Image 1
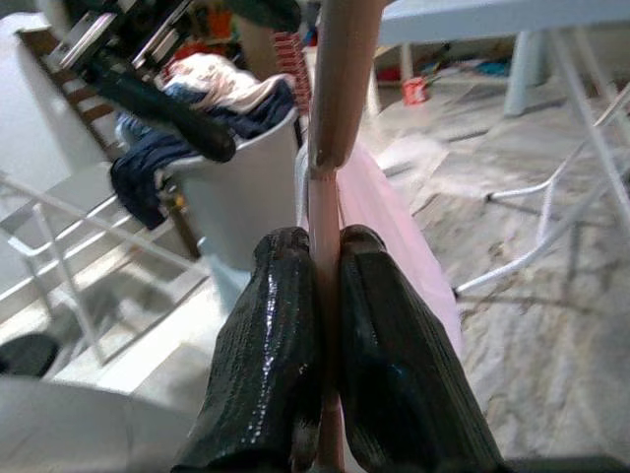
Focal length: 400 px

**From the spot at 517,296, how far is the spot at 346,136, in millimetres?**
approximately 1076 mm

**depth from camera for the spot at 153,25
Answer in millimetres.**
approximately 219 mm

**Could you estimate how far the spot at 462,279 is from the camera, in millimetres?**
approximately 1093 mm

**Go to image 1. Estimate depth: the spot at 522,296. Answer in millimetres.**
approximately 1002 mm

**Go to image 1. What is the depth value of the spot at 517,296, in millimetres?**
approximately 1006 mm

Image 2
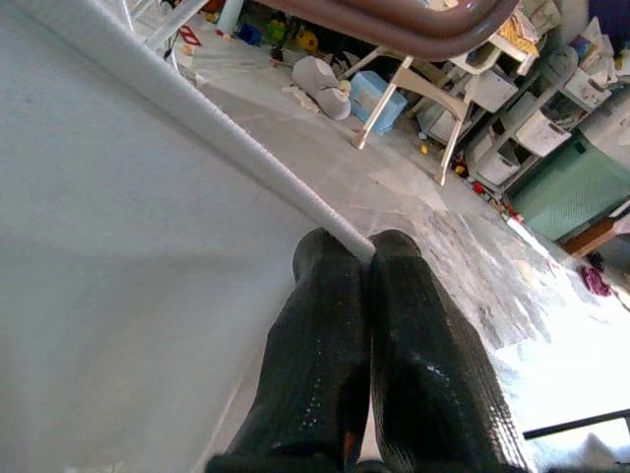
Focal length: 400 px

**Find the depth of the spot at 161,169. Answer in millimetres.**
approximately 81 mm

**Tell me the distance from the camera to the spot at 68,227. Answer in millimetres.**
approximately 84 mm

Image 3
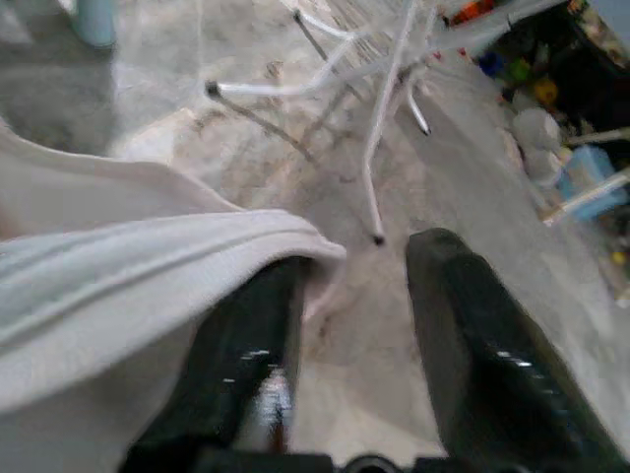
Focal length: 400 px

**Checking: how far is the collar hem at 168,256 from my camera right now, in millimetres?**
approximately 71 mm

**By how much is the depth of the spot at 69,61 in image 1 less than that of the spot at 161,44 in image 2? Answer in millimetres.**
649 mm

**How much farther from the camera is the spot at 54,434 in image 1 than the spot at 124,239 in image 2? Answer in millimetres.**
179 mm

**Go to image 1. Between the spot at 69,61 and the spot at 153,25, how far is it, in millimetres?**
approximately 49 mm

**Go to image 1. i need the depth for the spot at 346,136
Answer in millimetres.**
approximately 73 mm

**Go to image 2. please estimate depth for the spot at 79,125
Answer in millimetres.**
approximately 75 mm

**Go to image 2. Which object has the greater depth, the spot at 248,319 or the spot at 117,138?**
the spot at 248,319

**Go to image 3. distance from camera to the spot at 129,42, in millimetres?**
approximately 909 mm

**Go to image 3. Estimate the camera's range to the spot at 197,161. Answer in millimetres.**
approximately 890 mm

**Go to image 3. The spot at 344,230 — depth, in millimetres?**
approximately 1022 mm

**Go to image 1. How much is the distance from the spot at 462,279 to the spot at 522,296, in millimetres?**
approximately 153 mm

